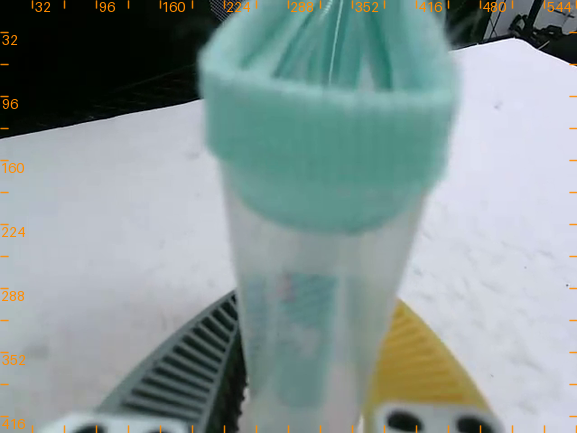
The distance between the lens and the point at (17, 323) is 26.8 centimetres.
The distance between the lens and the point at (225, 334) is 10.5 centimetres.
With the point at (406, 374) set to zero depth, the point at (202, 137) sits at 34.4 centimetres.
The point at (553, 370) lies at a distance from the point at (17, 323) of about 34.2 centimetres.
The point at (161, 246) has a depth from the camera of 32.0 centimetres.
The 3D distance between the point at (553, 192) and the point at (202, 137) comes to 34.7 centimetres.
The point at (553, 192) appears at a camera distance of 37.9 centimetres.
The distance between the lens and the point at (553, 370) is 24.9 centimetres.
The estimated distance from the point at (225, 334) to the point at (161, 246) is 23.0 centimetres.
